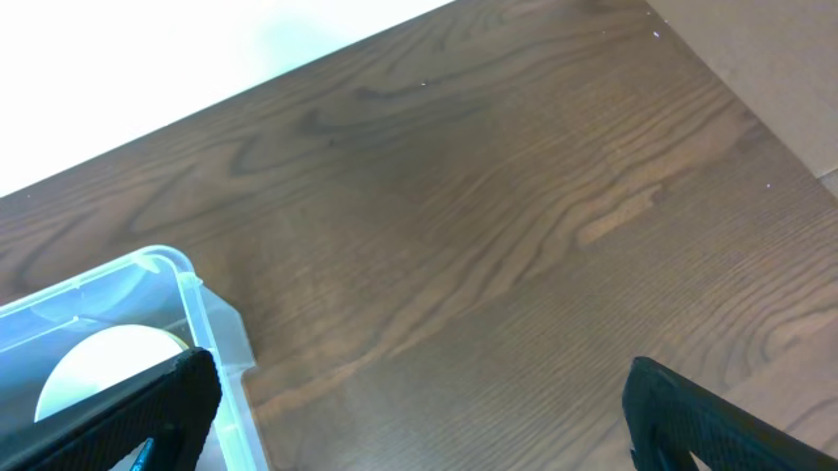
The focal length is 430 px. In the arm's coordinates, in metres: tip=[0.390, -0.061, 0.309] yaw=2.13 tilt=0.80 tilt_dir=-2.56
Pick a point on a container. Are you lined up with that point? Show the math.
Container: at (144, 289)
Where the gripper would land if it went straight down: (424, 396)
Offset right in the image ~ -0.215 m
Offset up in the image ~ 0.075 m
Image right, in the arm's axes = (cos(yaw), sin(yaw)) = (cos(2.13), sin(2.13)) = (-0.531, 0.848)
Image up, in the arm's axes = (-sin(yaw), cos(yaw)) = (-0.848, -0.531)
Move = offset right * image right + offset up * image up = -0.215 * (-0.531, 0.848) + 0.075 * (-0.848, -0.531) = (0.051, -0.222) m
New position = tip + move = (0.390, -0.061) + (0.051, -0.222) = (0.441, -0.283) m
Distance to move = sqrt(0.051**2 + (-0.222)**2) = 0.228 m
Lined up (within 0.02 m)? 0.228 >= 0.02, so no
